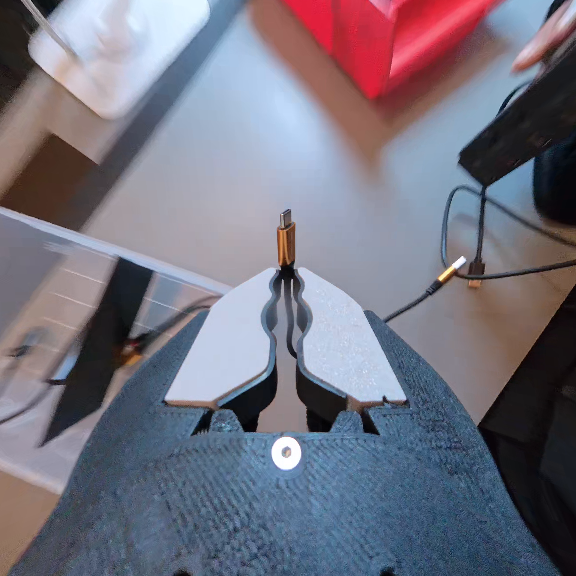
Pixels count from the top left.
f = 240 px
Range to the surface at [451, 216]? I'd say 30.8 centimeters.
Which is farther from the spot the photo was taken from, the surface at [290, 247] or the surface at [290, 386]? Probably the surface at [290, 386].
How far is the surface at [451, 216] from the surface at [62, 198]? I get 52.2 centimeters.
